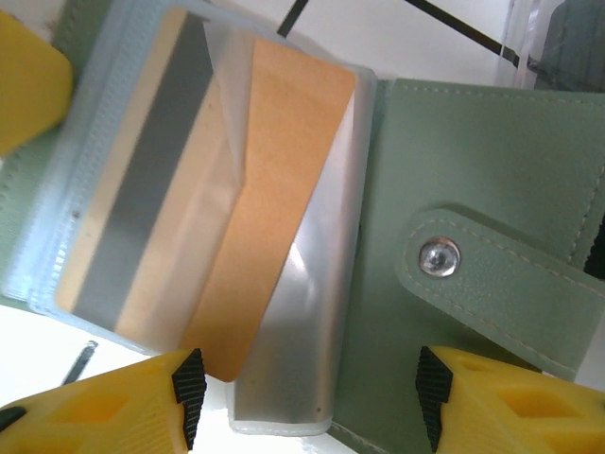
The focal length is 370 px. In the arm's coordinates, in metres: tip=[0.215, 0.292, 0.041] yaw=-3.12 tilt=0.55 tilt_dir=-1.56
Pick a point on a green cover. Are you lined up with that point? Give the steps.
Green cover: at (507, 161)
Spot straight below the gripper: (310, 365)
Gap right in the image: about 0.046 m
Gap up in the image: about 0.049 m
Image right, in the arm's axes = (cos(yaw), sin(yaw)) = (cos(-3.12), sin(-3.12)) = (-1.000, -0.022)
Image up, in the arm's axes = (-sin(yaw), cos(yaw)) = (0.022, -1.000)
Move = gap right * image right + gap up * image up = 0.046 * (-1.000, -0.022) + 0.049 * (0.022, -1.000) = (-0.045, -0.050) m
Goal = tip + move = (0.215, 0.292) + (-0.045, -0.050) = (0.170, 0.242) m
Distance to move = sqrt((-0.045)^2 + (-0.050)^2) = 0.067 m
Lined up (within 0.02 m)? 0.067 >= 0.02, so no
